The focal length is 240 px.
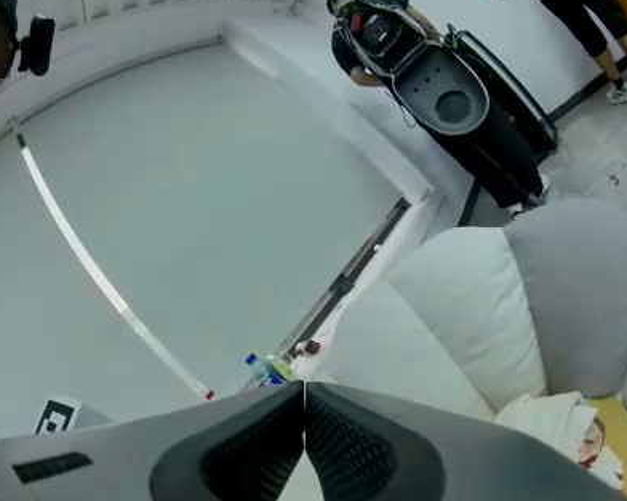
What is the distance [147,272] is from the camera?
38.83 inches

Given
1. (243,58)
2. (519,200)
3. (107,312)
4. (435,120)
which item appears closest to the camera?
(107,312)

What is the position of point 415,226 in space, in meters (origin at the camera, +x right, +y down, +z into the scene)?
(0.650, -0.156, 1.489)

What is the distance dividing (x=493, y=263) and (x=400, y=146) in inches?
63.83

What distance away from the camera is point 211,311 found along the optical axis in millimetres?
1047

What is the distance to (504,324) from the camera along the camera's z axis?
37.0 centimetres

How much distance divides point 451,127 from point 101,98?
2181 mm

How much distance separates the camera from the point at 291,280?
1259 millimetres

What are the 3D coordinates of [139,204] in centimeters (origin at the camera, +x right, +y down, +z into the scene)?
(-89.8, -25.0, 108.1)

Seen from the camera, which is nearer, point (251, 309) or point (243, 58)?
point (251, 309)

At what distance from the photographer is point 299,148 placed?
5.424 ft

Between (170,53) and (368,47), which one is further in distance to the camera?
(170,53)

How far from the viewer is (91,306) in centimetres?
82.8

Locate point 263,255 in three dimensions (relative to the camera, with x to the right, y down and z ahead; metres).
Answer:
(-0.264, 0.025, 1.249)

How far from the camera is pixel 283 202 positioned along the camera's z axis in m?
1.424

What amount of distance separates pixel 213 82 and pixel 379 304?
202.8 cm

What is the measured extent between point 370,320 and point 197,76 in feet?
7.021

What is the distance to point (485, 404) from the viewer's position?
38.4cm

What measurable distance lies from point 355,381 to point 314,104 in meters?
2.049

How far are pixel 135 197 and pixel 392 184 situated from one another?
1.794 metres

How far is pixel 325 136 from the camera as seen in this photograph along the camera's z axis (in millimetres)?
1807

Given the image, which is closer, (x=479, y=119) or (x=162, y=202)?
(x=479, y=119)

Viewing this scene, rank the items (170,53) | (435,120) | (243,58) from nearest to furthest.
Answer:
(435,120)
(170,53)
(243,58)
